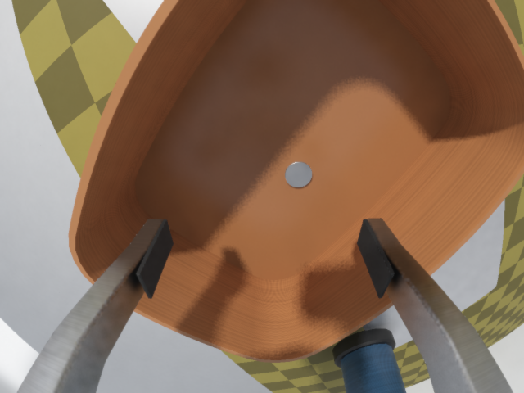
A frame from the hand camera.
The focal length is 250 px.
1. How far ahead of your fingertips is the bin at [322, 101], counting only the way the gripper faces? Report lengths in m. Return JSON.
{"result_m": 0.063}
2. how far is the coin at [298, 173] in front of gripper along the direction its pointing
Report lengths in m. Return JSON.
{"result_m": 0.059}
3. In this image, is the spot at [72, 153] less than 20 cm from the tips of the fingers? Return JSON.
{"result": true}
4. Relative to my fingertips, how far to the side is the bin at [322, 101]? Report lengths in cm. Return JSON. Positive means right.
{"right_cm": 3.5}
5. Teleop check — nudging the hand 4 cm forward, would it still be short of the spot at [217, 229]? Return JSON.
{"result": true}
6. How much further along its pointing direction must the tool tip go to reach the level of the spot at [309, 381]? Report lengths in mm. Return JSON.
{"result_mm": 49}
